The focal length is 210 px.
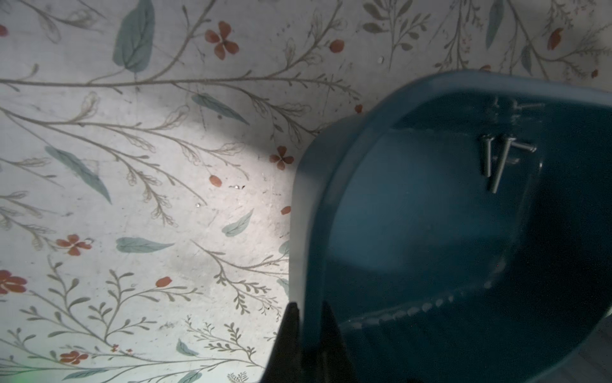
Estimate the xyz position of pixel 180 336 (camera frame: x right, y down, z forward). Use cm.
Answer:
(-10.5, 11.5, 18.1)

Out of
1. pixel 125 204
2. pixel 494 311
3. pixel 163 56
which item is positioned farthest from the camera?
pixel 494 311

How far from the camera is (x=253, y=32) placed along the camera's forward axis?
104mm

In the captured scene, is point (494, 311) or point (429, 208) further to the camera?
point (494, 311)

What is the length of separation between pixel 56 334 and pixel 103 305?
0.132 ft

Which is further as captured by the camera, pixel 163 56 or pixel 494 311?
pixel 494 311

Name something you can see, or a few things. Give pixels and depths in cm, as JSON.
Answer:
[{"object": "storage box", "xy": [413, 231], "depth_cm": 16.3}]

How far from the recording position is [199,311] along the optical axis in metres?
0.174

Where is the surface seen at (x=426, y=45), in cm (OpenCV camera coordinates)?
(7.1, -8.0, 12.5)

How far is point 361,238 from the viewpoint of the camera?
0.505 feet

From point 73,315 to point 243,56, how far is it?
19.8 centimetres

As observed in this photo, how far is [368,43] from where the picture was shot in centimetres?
11.8

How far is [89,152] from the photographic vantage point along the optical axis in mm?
109

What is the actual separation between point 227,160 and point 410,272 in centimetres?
16.2

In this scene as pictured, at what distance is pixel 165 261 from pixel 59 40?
0.391 ft

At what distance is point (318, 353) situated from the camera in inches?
2.88

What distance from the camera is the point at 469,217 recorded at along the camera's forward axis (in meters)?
0.174

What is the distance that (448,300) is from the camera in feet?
0.631
